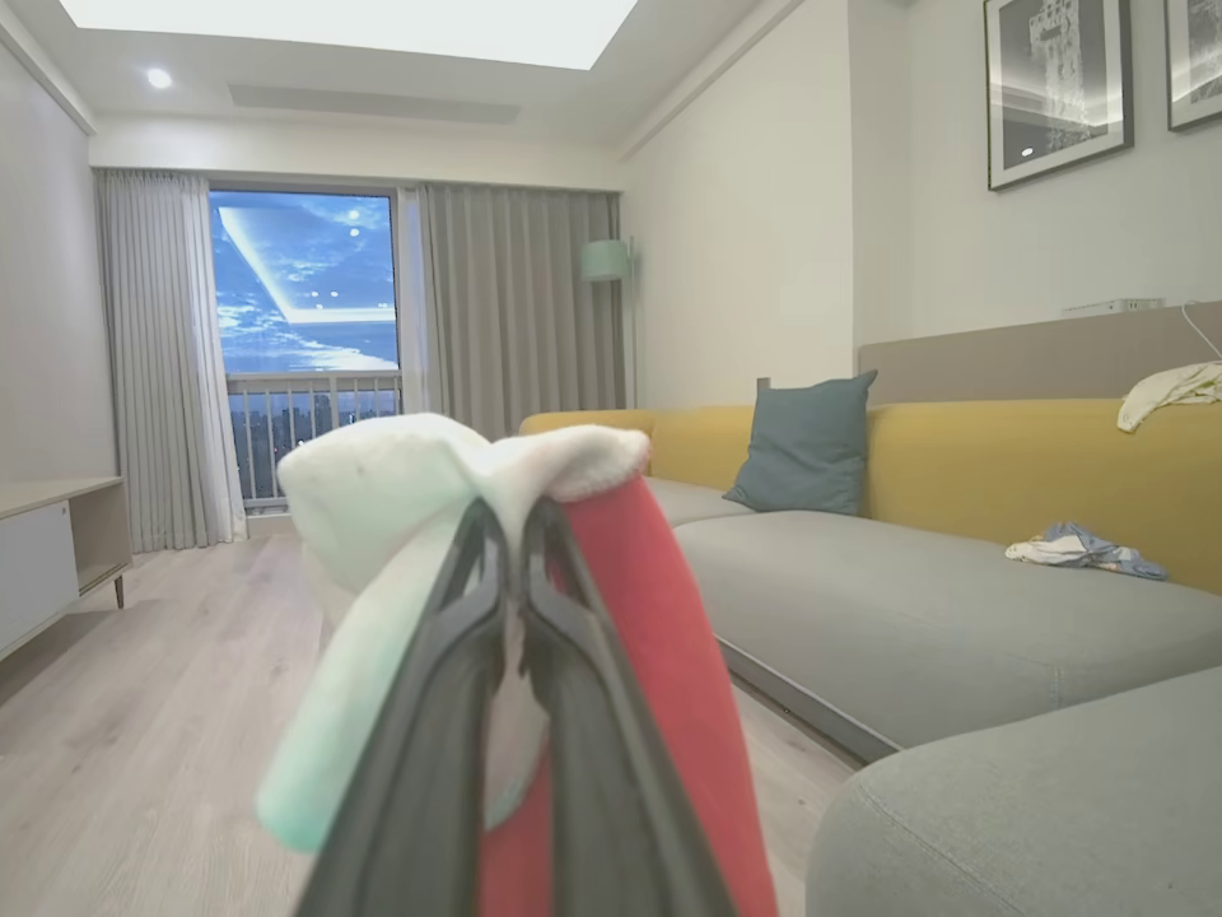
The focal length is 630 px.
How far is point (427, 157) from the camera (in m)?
3.442
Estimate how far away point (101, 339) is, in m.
2.987
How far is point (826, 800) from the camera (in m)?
1.038
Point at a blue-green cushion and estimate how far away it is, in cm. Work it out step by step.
Position in the image: (803, 441)
Endpoints: (750, 435), (867, 445)
Apparent size = √((867 − 750)² + (445 − 435)²) = 117 px
Physical size ≈ 37.1 cm
Depth = focal length × physical size / apparent size = 630 × 37.1 / 117 = 199.8 cm
